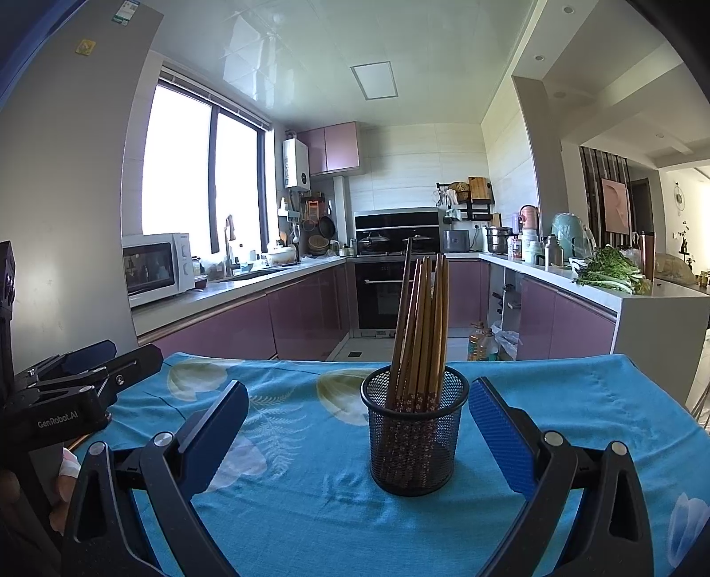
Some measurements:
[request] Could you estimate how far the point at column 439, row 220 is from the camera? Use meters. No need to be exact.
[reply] about 2.59 meters
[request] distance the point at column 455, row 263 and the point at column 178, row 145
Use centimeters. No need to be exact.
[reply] about 234 centimeters
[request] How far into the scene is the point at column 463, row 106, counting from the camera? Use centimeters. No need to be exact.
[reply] about 194 centimeters
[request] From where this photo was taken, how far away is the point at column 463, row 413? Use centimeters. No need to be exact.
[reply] about 30 centimeters
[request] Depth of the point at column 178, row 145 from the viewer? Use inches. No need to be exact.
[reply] about 48 inches
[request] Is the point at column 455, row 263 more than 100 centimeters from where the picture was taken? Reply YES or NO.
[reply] YES
